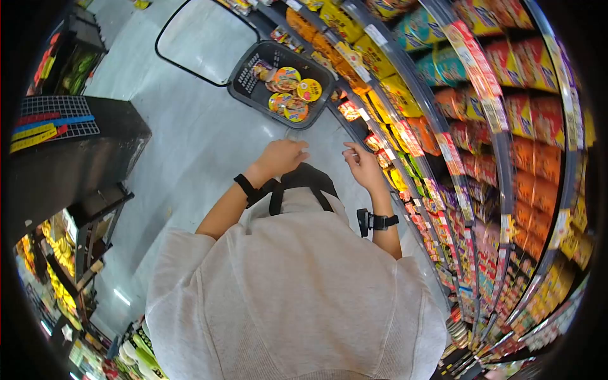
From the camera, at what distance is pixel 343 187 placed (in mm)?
1661

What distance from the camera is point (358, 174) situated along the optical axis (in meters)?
0.482

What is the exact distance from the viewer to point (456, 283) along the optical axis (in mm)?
1743

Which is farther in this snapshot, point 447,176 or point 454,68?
point 447,176

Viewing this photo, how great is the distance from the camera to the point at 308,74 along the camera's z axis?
1037 millimetres

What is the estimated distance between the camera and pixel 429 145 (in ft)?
2.532

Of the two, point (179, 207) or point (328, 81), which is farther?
point (179, 207)

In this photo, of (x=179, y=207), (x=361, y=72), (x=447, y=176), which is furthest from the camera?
(x=179, y=207)

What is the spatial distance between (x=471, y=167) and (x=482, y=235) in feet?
1.637

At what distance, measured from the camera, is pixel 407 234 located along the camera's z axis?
79.81 inches

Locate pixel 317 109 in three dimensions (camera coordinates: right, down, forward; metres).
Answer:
(0.070, -0.438, 0.986)

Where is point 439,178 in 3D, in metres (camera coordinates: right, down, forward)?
(0.777, -0.068, 0.931)

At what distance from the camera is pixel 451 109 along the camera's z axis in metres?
0.476

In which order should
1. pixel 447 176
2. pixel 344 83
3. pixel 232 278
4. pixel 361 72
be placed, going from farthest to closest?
pixel 344 83
pixel 447 176
pixel 361 72
pixel 232 278

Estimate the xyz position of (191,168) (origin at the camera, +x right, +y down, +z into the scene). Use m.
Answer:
(-0.902, -0.177, 1.351)

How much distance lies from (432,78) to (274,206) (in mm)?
644

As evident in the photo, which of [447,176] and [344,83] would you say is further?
[344,83]

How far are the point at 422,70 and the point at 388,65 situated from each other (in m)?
0.175

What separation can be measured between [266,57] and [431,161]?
1180 millimetres

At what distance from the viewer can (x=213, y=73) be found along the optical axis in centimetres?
122.5

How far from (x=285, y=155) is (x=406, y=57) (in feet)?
1.736

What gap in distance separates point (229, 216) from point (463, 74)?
0.712 m

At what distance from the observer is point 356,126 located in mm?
1371
